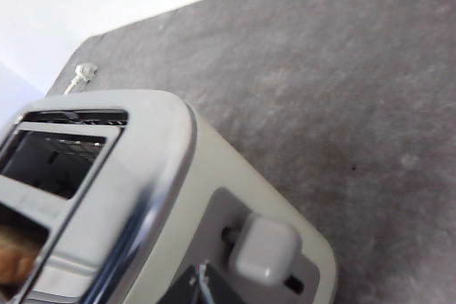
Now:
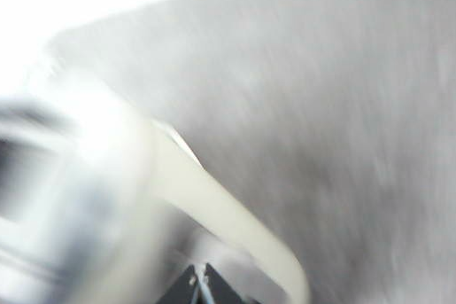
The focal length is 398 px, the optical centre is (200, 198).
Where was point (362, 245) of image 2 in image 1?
[391, 233]
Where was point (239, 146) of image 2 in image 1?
[270, 145]
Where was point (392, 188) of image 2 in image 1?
[417, 180]
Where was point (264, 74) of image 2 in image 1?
[291, 76]
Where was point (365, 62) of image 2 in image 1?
[388, 64]
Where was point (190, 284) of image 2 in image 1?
on the gripper
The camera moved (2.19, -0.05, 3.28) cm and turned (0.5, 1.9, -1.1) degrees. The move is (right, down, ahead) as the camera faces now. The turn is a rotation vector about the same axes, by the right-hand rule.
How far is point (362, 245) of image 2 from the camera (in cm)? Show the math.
In image 1: (391, 233)
Lens distortion: small
Corrected for the turn = (391, 233) rotated by (-0.5, -1.9, 1.1) degrees = (374, 239)
Disparity in x = 374 - 362 = 12 px
Pixels from centre = 374 - 200 = 174 px
Depth = (focal length * move right - pixels from centre * move ahead) / disparity = (398 * 2.19 - 174 * 3.28) / 12 = (871.62 - 570.72) / 12 = 300.9 / 12 = 25.1 cm
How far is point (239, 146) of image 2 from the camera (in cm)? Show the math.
In image 1: (270, 145)
Lens distortion: small
Corrected for the turn = (270, 145) rotated by (-0.5, -1.9, 1.1) degrees = (257, 150)
Disparity in x = 257 - 239 = 18 px
Pixels from centre = 257 - 200 = 57 px
Depth = (focal length * move right - pixels from centre * move ahead) / disparity = (398 * 2.19 - 57 * 3.28) / 18 = (871.62 - 186.96) / 18 = 684.66 / 18 = 38.0 cm
